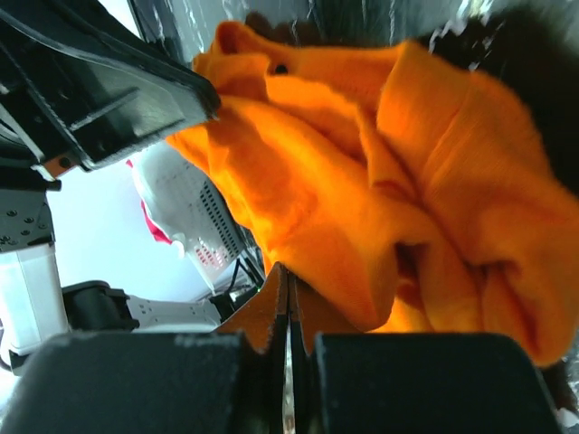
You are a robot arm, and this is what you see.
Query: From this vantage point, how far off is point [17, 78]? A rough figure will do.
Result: About 7 inches.
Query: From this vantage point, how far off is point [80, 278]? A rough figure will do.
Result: About 33 inches.
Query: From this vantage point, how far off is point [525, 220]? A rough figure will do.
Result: About 3 inches.
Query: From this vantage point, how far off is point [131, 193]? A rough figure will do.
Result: About 32 inches.
